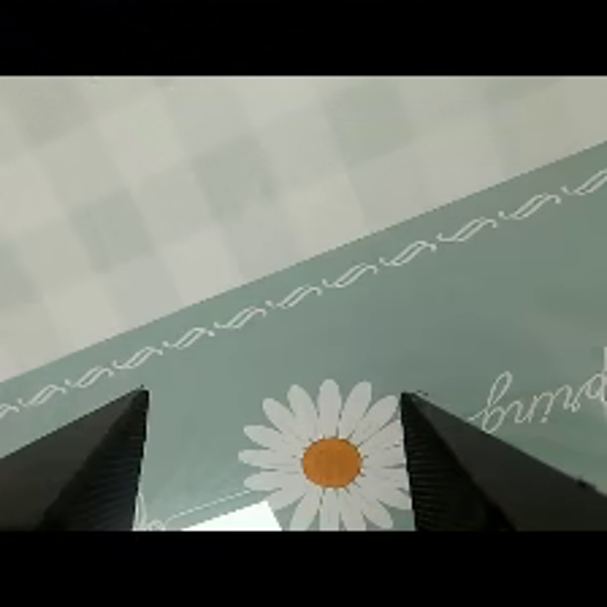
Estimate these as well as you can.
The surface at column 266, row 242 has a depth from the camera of 37.2 centimetres.
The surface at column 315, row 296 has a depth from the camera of 38.2 centimetres.
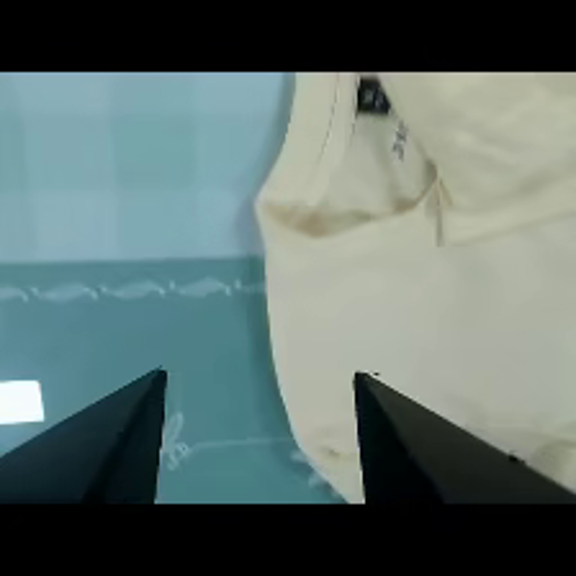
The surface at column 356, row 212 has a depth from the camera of 32.7 centimetres.
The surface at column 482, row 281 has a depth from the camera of 36.1 centimetres.
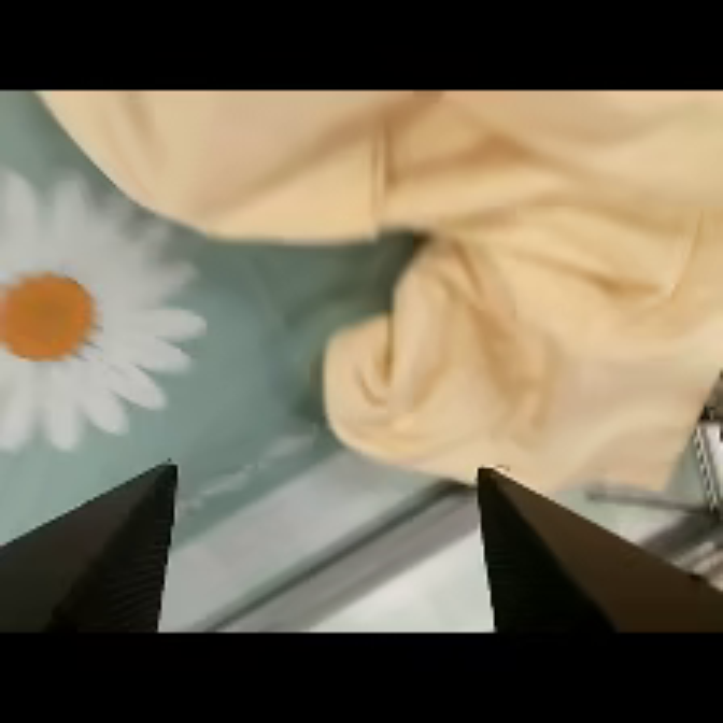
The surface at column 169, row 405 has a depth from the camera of 33.5 centimetres.
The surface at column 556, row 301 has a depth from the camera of 34.2 centimetres.
